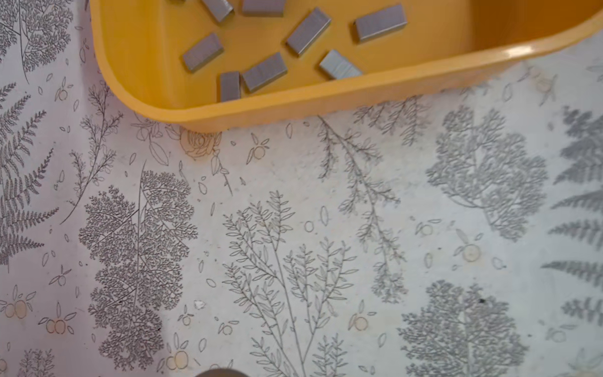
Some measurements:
Can you tell how far pixel x=360, y=219 is from the camera, in metres? 0.217 meters.
Check whether the distance from the camera to pixel x=20, y=199 is below 0.5 meters. Yes.
Could you work out the distance between pixel x=60, y=152 and pixel x=20, y=199, in metres? 0.048 meters.
From where this photo was taken, how far away is pixel x=425, y=207, in metres? 0.218 meters.
Determine whether pixel x=543, y=204 is located at a distance greater than 0.15 meters from the camera. Yes.
